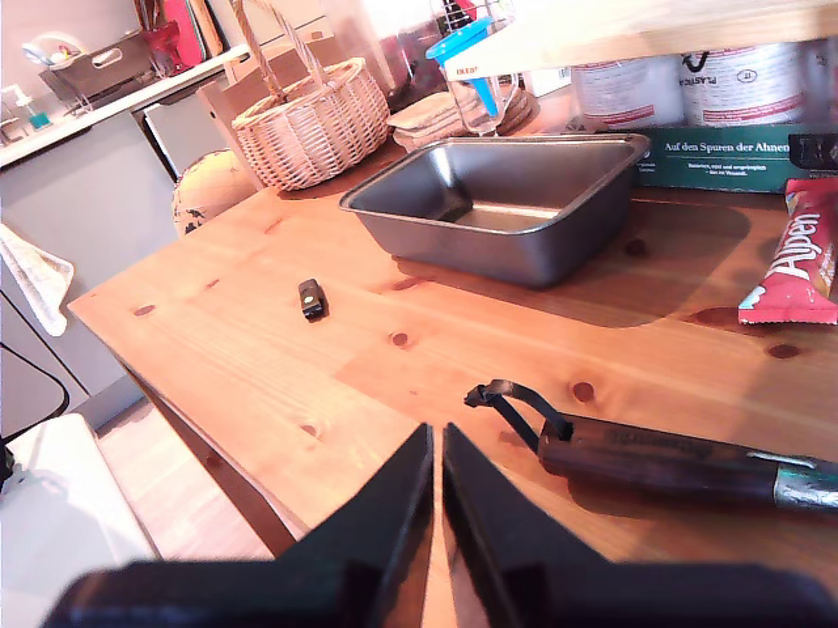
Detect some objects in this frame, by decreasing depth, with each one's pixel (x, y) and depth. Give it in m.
- white towel: [45, 279], 1.904 m
- wicker basket: [309, 131], 0.855 m
- grey metal loaf pan: [527, 211], 0.573 m
- black USB stick: [312, 296], 0.557 m
- dark green box: [750, 158], 0.444 m
- red snack bar: [796, 287], 0.331 m
- dark wooden handle: [596, 450], 0.272 m

